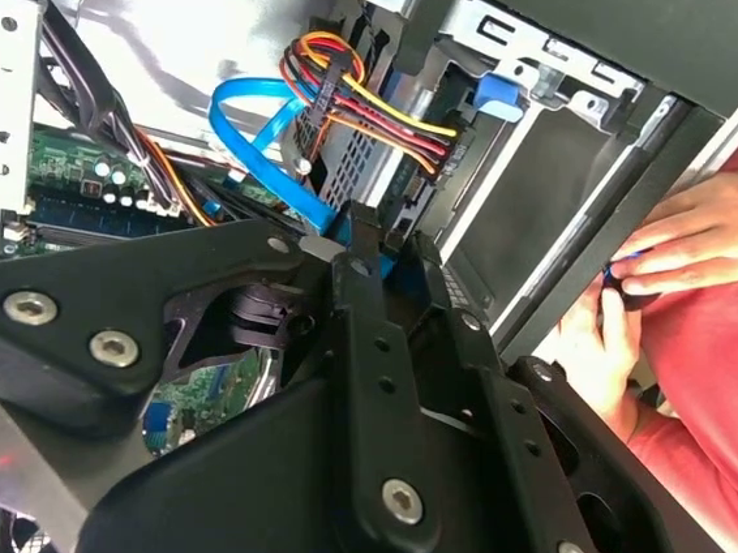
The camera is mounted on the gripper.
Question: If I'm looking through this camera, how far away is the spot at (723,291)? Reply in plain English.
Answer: About 64.6 centimetres from the camera.

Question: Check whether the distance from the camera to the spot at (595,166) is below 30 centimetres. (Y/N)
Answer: Y

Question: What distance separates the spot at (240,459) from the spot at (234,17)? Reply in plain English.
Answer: The distance is about 27.6 centimetres.

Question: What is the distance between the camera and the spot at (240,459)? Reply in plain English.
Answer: Maybe 6.6 centimetres.

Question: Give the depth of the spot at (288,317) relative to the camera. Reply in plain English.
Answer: Close to 11.2 centimetres.

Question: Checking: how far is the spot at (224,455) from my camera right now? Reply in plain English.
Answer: Somewhere near 6.5 centimetres.

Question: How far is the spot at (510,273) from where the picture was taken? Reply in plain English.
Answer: Estimated at 25.1 centimetres.

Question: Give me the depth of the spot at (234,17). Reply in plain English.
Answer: 27.9 centimetres or so.

